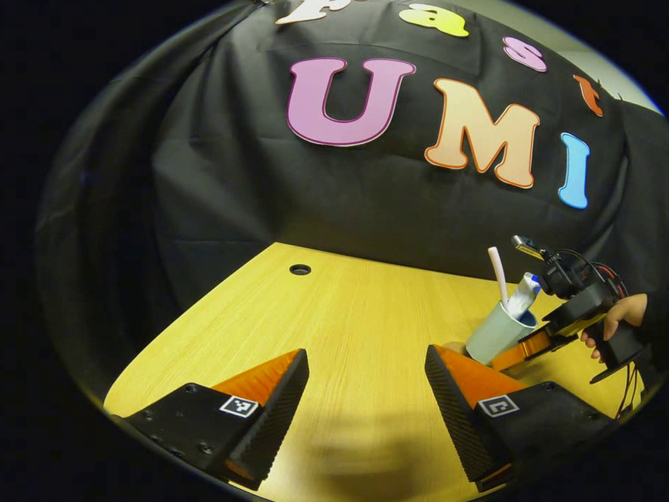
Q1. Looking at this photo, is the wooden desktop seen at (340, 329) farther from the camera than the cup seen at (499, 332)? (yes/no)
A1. Yes

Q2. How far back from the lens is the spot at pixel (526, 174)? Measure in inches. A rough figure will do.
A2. 18

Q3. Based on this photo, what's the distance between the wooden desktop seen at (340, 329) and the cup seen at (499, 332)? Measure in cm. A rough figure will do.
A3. 26

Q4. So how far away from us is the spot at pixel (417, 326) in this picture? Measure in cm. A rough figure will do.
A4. 39

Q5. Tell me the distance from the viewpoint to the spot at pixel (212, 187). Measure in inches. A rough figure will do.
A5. 21

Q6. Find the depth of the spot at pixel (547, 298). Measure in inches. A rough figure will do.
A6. 21

